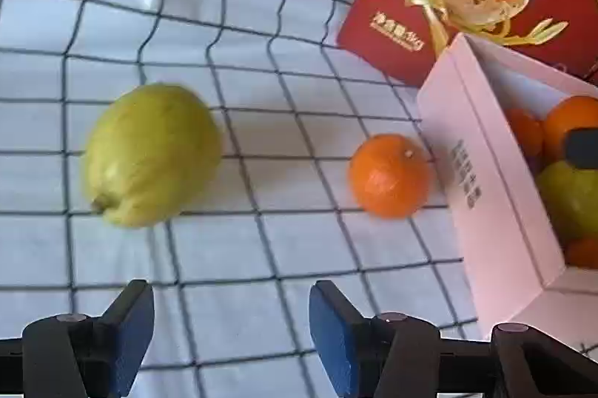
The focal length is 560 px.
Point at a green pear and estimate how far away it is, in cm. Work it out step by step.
Pixel: (155, 149)
Opposite edges: (91, 205), (204, 105)
Span in pixels = sqrt((204 - 91)^2 + (205 - 105)^2) = 151 px
Real span: about 6.4 cm
Distance from the camera = focal length * real span / span in pixels = 560 * 6.4 / 151 = 23.7 cm
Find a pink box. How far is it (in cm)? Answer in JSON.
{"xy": [521, 277], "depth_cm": 24.2}
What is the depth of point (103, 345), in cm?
10.1
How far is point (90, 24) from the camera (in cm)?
30.8
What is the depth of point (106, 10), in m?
0.308
